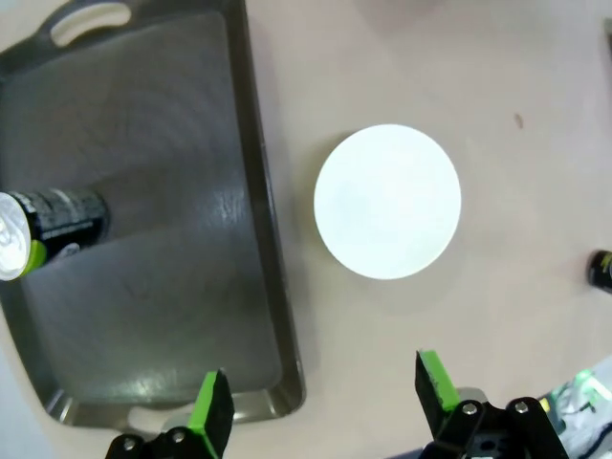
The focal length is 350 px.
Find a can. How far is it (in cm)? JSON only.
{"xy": [48, 225], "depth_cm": 17.1}
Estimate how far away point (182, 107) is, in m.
0.239
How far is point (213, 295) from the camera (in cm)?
27.1
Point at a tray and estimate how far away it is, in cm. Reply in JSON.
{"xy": [139, 112], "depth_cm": 23.5}
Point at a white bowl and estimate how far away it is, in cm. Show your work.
Position in the image: (387, 191)
Opposite edges: (387, 124), (387, 278)
Apparent span = 278 - 124 = 154 px
Physical span: about 10.9 cm
Depth = focal length * physical span / apparent span = 350 * 10.9 / 154 = 24.8 cm
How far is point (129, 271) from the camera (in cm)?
25.8
